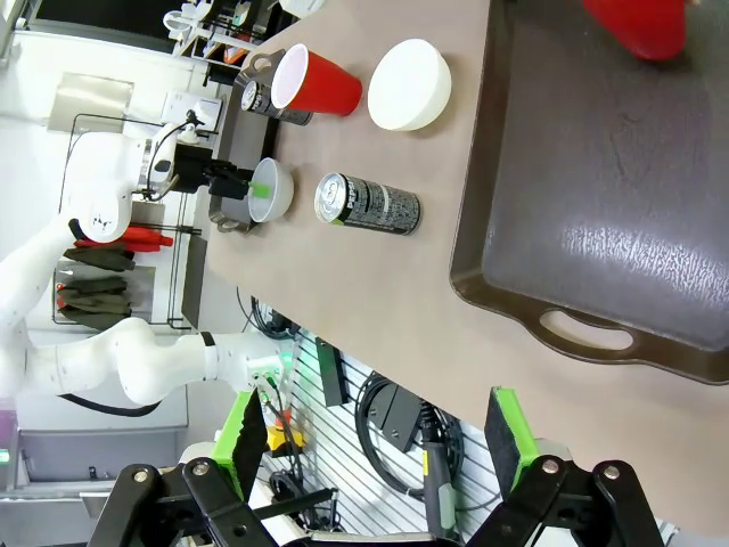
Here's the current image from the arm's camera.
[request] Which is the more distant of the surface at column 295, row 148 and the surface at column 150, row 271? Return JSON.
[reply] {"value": "surface at column 150, row 271"}
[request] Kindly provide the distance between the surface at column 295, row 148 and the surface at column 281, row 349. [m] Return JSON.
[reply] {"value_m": 0.487}
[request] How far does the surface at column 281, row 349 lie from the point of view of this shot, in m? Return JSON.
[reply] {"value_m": 0.972}
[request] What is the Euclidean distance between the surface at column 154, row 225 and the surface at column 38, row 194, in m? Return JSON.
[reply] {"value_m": 1.211}
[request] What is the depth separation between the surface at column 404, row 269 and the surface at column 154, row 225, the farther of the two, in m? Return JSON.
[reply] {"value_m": 3.100}
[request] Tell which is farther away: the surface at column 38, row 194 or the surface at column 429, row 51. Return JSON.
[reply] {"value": "surface at column 38, row 194"}
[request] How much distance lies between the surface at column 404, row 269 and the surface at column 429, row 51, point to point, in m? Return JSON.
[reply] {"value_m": 0.251}
